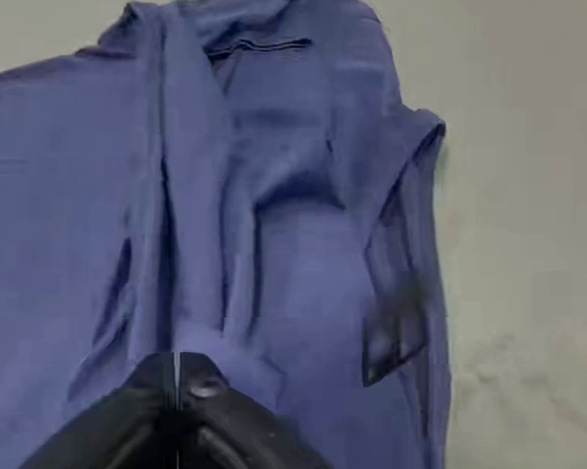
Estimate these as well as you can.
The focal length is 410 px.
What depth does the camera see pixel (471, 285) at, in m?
0.182
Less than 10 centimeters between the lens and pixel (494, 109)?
no
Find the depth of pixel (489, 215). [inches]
7.7
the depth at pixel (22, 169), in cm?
22.2
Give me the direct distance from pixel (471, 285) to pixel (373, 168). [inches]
2.8
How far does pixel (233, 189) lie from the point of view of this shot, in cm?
19.2
